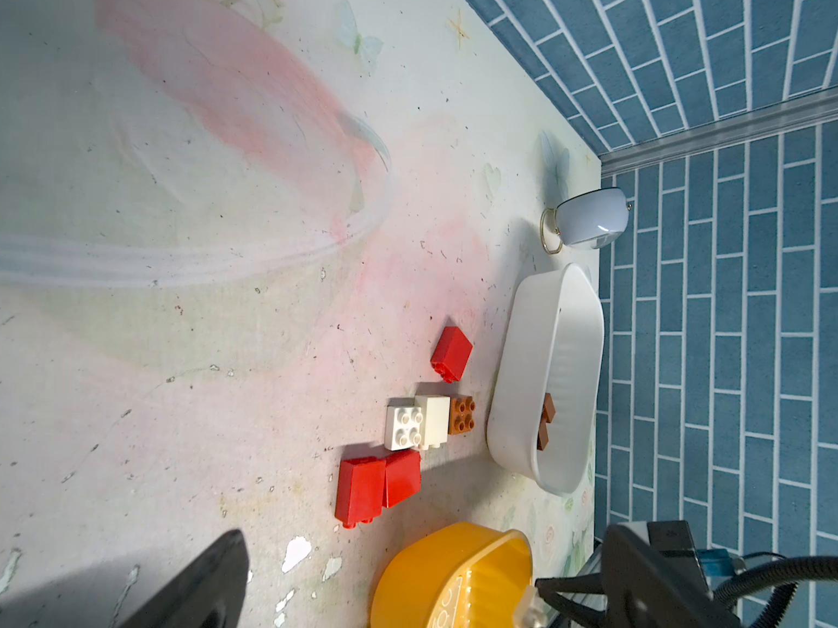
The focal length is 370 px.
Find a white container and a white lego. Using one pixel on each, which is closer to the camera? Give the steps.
White container: pixel (547, 330), depth: about 39.2 cm
White lego: pixel (402, 416), depth: about 29.7 cm
Comparison: 29.7 < 39.2
Closer: white lego
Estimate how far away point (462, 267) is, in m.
0.378
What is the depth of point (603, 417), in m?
0.773
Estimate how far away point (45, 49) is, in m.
0.156
